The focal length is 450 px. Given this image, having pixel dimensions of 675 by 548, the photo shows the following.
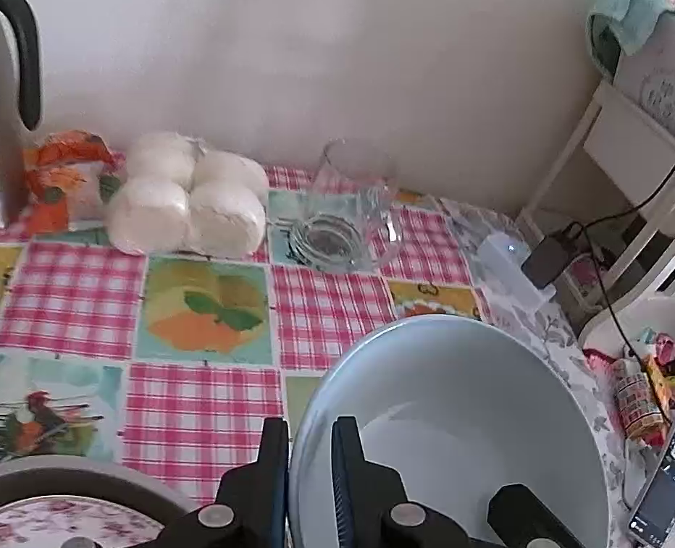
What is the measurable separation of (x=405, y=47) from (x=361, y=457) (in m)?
0.53

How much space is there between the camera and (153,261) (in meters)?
0.39

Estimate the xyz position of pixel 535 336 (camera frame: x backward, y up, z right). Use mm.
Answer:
(-505, -72, 245)

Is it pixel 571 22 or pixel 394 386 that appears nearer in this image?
pixel 394 386

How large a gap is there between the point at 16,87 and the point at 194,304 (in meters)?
0.28

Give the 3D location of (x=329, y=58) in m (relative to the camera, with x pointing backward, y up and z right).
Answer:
(-0.505, 0.268, -0.005)

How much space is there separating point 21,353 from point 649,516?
0.62 meters

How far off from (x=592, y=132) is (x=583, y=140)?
0.02m

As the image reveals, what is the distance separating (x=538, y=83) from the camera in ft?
1.86

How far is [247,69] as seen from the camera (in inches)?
19.48

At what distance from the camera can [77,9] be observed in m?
0.38

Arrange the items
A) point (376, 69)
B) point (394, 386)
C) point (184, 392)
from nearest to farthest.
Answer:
point (394, 386) → point (184, 392) → point (376, 69)

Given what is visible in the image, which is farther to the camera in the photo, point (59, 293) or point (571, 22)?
point (571, 22)

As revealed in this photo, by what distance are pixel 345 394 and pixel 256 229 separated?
0.28 m

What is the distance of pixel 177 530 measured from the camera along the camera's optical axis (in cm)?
6.7

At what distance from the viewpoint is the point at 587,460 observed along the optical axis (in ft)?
0.44

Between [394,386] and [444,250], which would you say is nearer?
[394,386]

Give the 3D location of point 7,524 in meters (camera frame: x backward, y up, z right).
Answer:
(-0.166, -0.136, -0.183)

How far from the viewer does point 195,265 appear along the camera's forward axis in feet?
1.32

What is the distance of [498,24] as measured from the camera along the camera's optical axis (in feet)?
1.62

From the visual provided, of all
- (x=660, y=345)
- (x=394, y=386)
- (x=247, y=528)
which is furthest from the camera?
(x=660, y=345)

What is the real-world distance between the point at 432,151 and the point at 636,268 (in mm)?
339

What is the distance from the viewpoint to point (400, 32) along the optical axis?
19.37 inches
